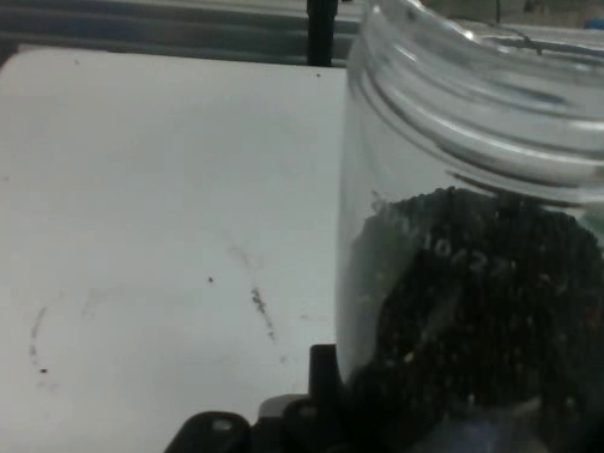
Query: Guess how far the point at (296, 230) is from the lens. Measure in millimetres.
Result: 450 mm
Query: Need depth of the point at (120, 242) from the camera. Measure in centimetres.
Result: 43.4 cm
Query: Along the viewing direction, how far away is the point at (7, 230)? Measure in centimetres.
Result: 43.8 cm
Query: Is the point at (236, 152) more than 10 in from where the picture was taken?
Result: Yes
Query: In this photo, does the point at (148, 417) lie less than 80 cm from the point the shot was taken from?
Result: Yes
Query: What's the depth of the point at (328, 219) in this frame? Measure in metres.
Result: 0.460 m
